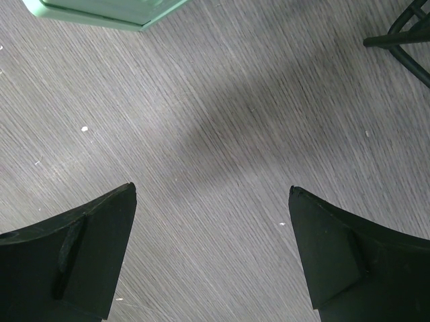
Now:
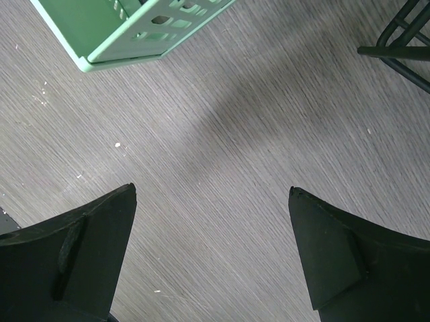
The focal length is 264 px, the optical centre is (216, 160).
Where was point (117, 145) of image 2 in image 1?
[84, 129]
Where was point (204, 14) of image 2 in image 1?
out of view
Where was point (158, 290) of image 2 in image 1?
[121, 298]
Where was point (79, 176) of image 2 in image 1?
[37, 162]
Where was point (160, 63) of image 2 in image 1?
[141, 36]
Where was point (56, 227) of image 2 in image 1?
on the gripper
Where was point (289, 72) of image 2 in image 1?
[287, 60]
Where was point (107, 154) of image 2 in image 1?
[72, 139]
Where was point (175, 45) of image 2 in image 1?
[160, 16]
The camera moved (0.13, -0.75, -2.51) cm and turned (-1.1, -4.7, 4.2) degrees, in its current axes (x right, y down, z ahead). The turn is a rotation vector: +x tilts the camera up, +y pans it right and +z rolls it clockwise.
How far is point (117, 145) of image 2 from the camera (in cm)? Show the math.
Match in image 1: (84, 129)
Lens distortion: small
With the camera's turn undone = (84, 129) rotated by (1.1, 4.7, -4.2) degrees = (108, 134)
Shift in y = 134 - 145 = -11 px
Pixels from centre = 134 - 160 = -26 px
Depth = (focal length * move down - pixels from centre * move ahead) / shift = (264 * (-0.75) - (-26) * (-2.51)) / (-11) = (-198 - 65.26) / (-11) = -263.26 / (-11) = 23.9 cm
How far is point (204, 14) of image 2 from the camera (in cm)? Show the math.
Match in image 1: out of view, so can't triangulate
Estimated depth ~ 16.1 cm
